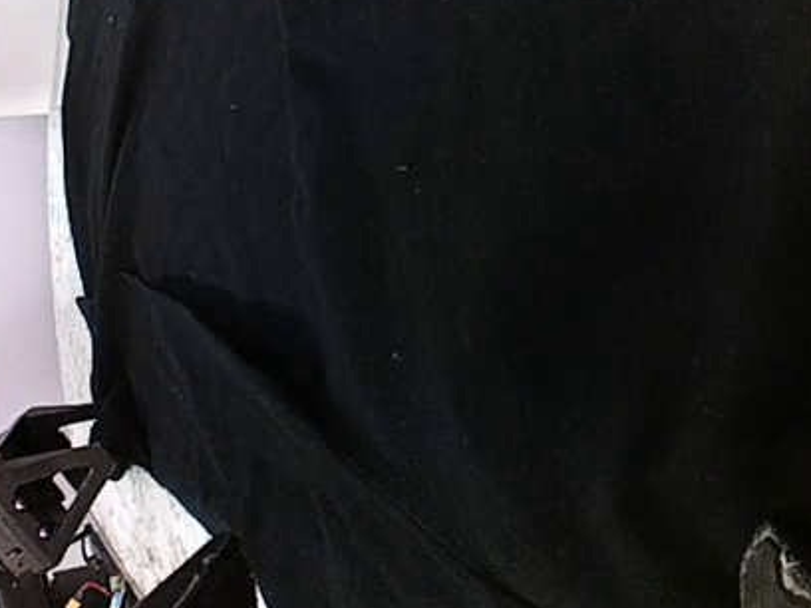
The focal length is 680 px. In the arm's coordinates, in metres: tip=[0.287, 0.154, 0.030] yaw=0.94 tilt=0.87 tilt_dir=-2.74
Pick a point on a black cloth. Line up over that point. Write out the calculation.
Black cloth: at (593, 155)
Going straight down, the gripper lands at: (596, 515)
Error right in the picture ~ -0.002 m
Error up in the picture ~ 0.062 m
Picture right, in the arm's axes = (cos(yaw), sin(yaw)) = (cos(0.94), sin(0.94)) = (0.590, 0.808)
Picture up, in the arm's axes = (-sin(yaw), cos(yaw)) = (-0.808, 0.590)
Move = error right * picture right + error up * picture up = -0.002 * (0.590, 0.808) + 0.062 * (-0.808, 0.590) = (-0.051, 0.035) m
Goal = tip + move = (0.287, 0.154) + (-0.051, 0.035) = (0.236, 0.189) m
Length of the move = sqrt((-0.051)**2 + 0.035**2) = 0.062 m
Lined up before the move (within 0.02 m)? 0.062 >= 0.02, so no
